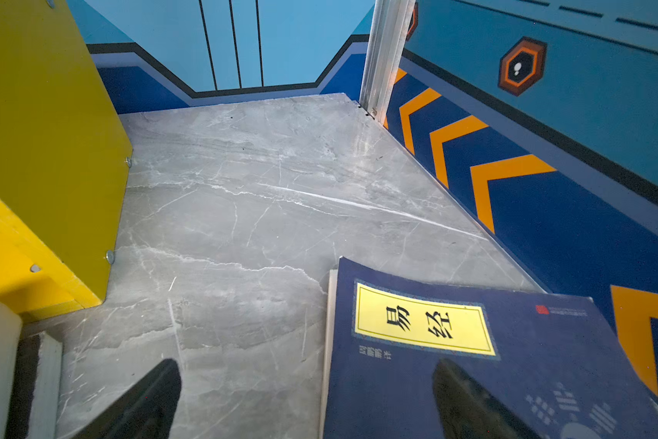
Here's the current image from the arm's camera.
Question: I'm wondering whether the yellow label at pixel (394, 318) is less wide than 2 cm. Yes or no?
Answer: no

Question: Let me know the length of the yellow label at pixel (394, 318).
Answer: 8.9 cm

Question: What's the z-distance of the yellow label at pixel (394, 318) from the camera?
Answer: 17.3 cm

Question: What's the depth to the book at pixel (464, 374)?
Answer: 8.0 cm

